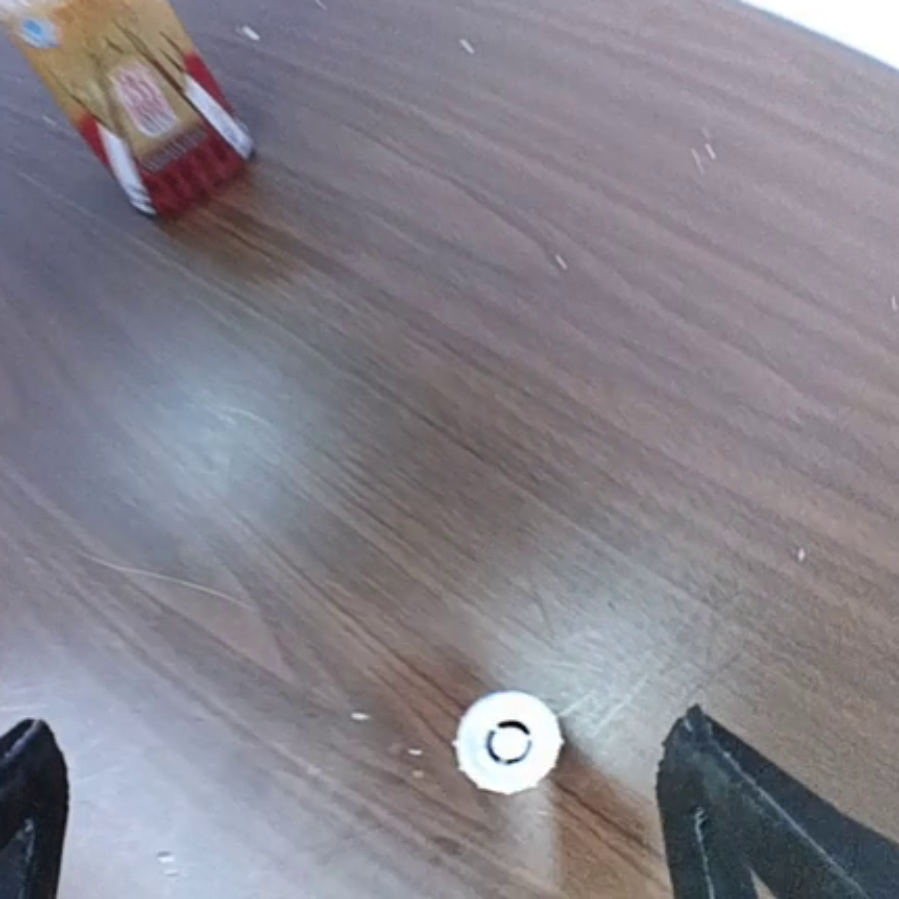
Operator: Which of the bottle at <80, 7> or the white cap at <512, 741> would come nearer the other if slid rightward in the camera's view?
Robot: The bottle
Operator: Wedging a spacer between the bottle at <80, 7> and the white cap at <512, 741>, should it be placed just left or right of the bottle at <80, 7> in the image?
Robot: Right
